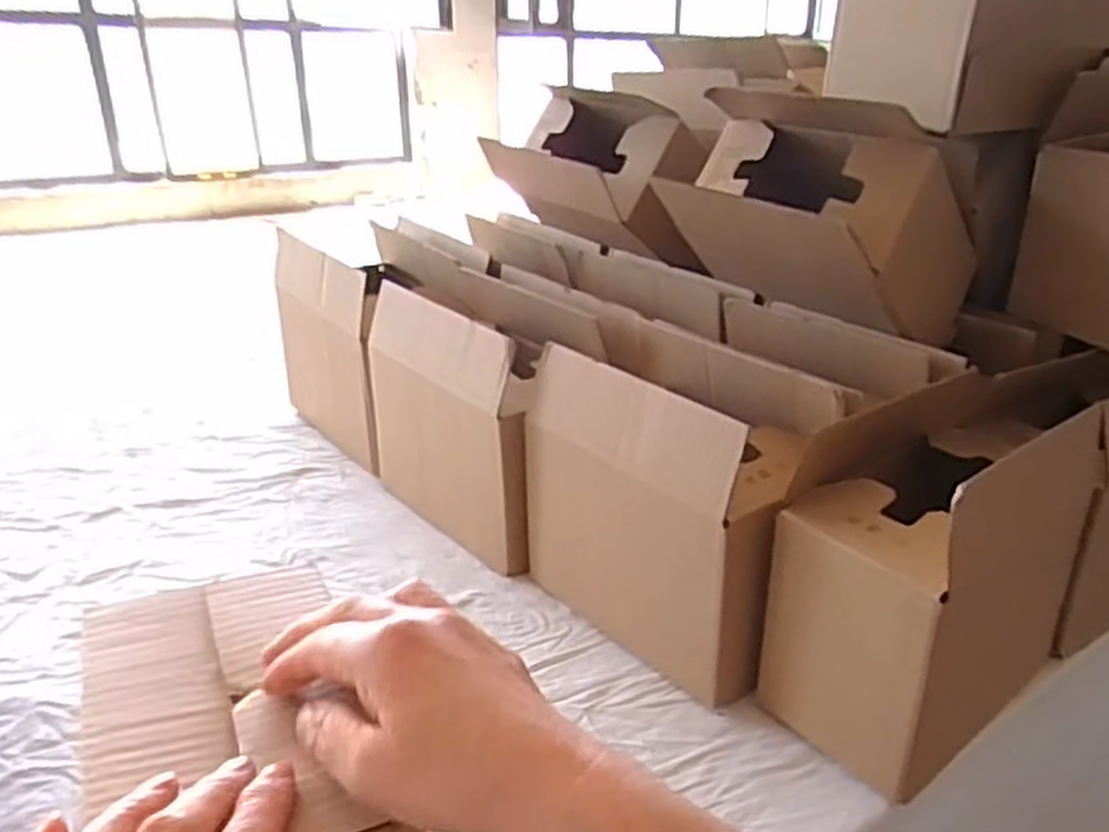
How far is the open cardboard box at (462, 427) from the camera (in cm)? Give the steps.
Opposite edges: (385, 281), (520, 574)
Physical size ≈ 30.9 cm
Size in pixels = sqrt((520 - 385)^2 + (574 - 281)^2) = 323 px
Focal length ≈ 890 px
Depth = focal length * physical size / size in pixels = 890 * 30.9 / 323 = 85.1 cm
